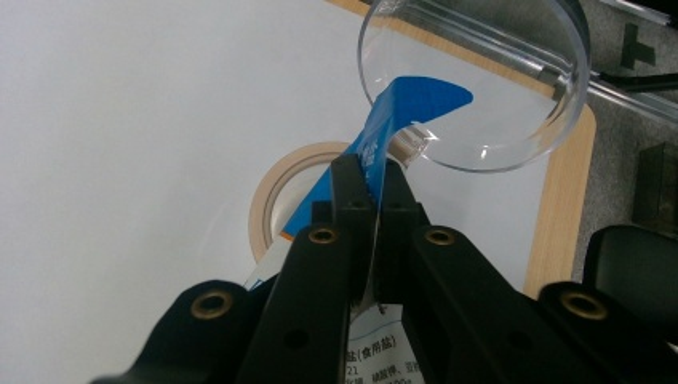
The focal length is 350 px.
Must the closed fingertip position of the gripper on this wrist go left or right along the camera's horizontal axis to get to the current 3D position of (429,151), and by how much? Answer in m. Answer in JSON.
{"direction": "right", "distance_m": 0.028}

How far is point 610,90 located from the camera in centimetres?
111.6

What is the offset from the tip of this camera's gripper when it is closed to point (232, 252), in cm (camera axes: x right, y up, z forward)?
(-8.3, -3.9, 12.7)

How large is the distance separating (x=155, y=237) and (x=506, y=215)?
0.264 meters

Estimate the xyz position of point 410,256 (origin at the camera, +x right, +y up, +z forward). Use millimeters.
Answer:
(16, -15, 78)

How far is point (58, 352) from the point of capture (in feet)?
0.686

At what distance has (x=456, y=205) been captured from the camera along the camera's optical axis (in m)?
0.273

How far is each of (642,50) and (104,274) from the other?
1.650 meters

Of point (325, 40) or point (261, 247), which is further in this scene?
point (325, 40)

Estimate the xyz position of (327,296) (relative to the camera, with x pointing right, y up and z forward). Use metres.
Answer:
(-0.002, -0.018, 0.061)

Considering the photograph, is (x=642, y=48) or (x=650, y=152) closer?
(x=650, y=152)

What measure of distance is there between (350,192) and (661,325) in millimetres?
358

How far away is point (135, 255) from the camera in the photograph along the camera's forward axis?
22.9 cm

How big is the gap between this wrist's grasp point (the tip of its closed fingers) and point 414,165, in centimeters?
17.4

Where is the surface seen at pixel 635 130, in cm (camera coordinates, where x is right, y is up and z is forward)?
(97.2, 20.3, 112.7)

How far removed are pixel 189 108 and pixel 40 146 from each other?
0.330ft

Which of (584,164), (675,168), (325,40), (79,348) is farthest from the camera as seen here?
(675,168)

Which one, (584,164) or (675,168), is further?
(675,168)

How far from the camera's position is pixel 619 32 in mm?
1210

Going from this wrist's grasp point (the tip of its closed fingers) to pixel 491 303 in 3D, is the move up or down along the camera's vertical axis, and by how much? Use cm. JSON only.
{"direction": "down", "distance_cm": 1.7}

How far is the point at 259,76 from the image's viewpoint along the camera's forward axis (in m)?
0.274

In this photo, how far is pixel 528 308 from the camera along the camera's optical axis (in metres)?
0.058

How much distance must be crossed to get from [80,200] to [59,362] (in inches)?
3.94

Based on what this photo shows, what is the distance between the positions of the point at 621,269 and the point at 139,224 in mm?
399

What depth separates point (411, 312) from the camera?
78mm

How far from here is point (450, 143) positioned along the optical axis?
14.4cm

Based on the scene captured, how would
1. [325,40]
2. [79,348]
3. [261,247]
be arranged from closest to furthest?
1. [261,247]
2. [79,348]
3. [325,40]
